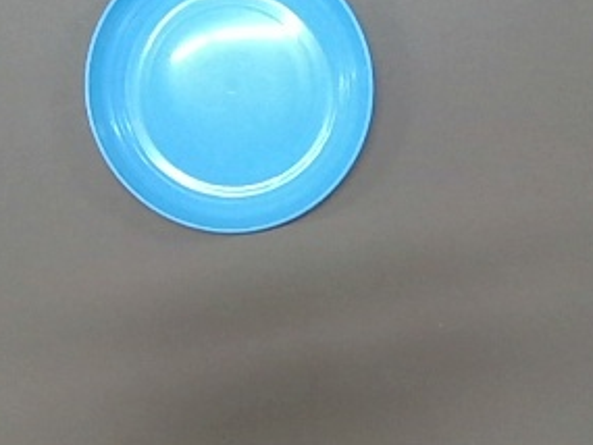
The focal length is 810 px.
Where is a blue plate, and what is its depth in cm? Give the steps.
Position in the image: (227, 63)
Edge pixels: (86, 87), (371, 87)
Span in the image = 371 - 86 = 285 px
Actual span ~ 19.5 cm
Distance = focal length * actual span / span in the image = 810 * 19.5 / 285 = 55.4 cm
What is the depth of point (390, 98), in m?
0.575
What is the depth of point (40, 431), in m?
0.615
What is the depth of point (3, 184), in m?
0.584
